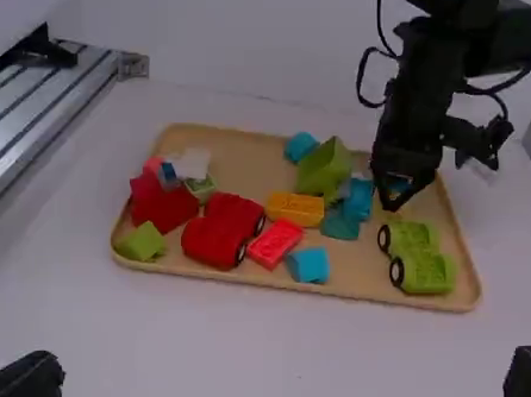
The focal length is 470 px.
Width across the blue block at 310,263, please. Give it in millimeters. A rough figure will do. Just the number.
39
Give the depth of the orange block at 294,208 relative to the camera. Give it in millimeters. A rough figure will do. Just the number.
512
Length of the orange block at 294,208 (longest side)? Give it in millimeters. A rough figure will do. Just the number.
61
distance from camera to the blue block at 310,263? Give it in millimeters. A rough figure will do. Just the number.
452
